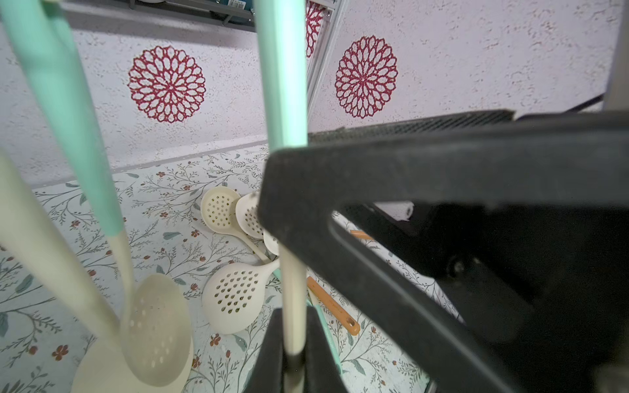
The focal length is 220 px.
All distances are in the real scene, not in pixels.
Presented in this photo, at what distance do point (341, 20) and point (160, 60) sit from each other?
507mm

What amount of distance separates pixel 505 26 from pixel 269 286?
66.4 cm

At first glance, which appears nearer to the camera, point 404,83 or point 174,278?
point 174,278

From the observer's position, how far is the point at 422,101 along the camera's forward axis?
564mm

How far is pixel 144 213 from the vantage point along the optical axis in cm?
46.8

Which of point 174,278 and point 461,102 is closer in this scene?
point 174,278

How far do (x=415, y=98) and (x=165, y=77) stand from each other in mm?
611

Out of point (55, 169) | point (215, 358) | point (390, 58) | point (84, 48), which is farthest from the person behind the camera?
point (390, 58)

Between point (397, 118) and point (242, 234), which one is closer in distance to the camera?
point (242, 234)

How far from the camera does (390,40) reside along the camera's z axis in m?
0.576

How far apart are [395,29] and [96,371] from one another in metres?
0.847

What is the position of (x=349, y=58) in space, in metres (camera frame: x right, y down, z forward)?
(0.154, -0.391, 0.671)

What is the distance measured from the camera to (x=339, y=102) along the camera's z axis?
74.2 centimetres

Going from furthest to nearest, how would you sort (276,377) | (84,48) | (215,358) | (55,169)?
(55,169), (84,48), (215,358), (276,377)

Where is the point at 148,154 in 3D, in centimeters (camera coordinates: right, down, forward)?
(-39.5, -9.9, 58.1)

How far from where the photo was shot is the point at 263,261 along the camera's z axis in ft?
1.533

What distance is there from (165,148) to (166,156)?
1.9 centimetres

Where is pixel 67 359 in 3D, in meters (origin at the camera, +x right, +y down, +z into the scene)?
(-0.311, 0.209, 0.295)

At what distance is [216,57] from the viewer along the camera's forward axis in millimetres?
545

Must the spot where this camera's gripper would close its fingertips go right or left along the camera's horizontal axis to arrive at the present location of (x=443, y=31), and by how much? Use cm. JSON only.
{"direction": "right", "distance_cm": 32.6}

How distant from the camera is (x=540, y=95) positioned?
42.1cm

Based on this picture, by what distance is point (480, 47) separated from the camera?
1.507 feet

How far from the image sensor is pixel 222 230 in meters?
0.487

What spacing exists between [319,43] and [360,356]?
2.592 ft

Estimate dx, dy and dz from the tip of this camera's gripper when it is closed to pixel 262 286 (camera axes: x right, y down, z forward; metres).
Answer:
(-0.071, 0.116, 0.331)

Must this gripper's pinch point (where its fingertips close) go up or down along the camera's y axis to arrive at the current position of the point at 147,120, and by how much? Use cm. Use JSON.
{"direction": "up", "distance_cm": 21.9}

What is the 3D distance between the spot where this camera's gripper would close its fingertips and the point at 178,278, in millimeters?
388
